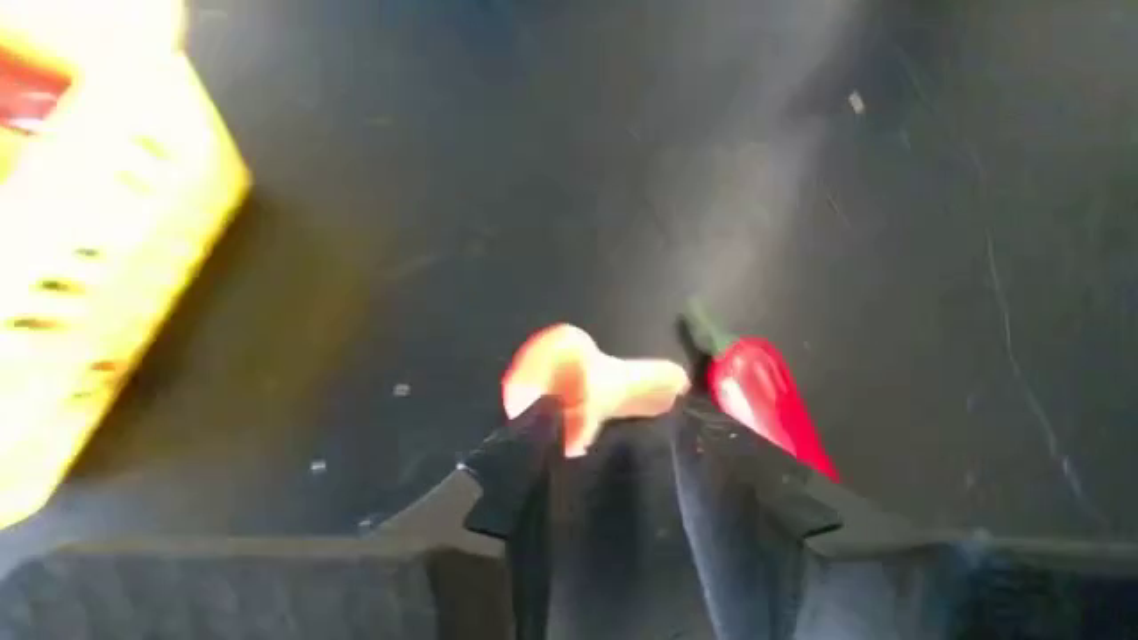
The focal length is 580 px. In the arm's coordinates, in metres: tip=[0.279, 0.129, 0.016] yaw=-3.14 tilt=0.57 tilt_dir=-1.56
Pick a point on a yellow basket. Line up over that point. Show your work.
Yellow basket: pixel (125, 178)
Spot straight below the gripper: (617, 430)
Gap right in the image ≈ -0.089 m
Gap up in the image ≈ 0.042 m
Image right, in the arm's axes = (cos(yaw), sin(yaw)) = (cos(-3.14), sin(-3.14)) = (-1.000, -0.002)
Image up, in the arm's axes = (-sin(yaw), cos(yaw)) = (0.002, -1.000)
Move = gap right * image right + gap up * image up = -0.089 * (-1.000, -0.002) + 0.042 * (0.002, -1.000) = (0.089, -0.042) m
Target = tip + move = (0.279, 0.129) + (0.089, -0.042) = (0.368, 0.087) m
Distance to move = sqrt(0.089^2 + (-0.042)^2) = 0.098 m
Lined up to begin with (within 0.02 m)? 0.098 >= 0.02, so no
